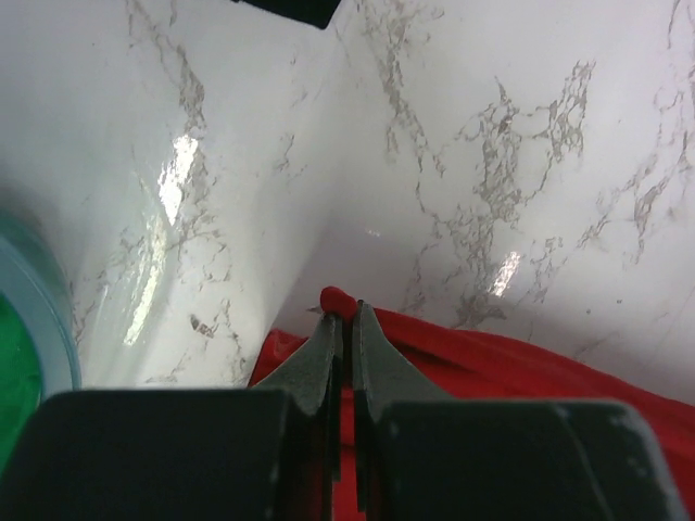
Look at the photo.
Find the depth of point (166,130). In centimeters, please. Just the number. 19.4
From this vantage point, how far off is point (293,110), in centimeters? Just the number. 20.2
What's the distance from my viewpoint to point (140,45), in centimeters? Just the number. 18.1
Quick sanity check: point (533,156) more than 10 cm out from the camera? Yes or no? yes
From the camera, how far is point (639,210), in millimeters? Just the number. 257
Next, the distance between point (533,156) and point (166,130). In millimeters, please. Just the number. 189
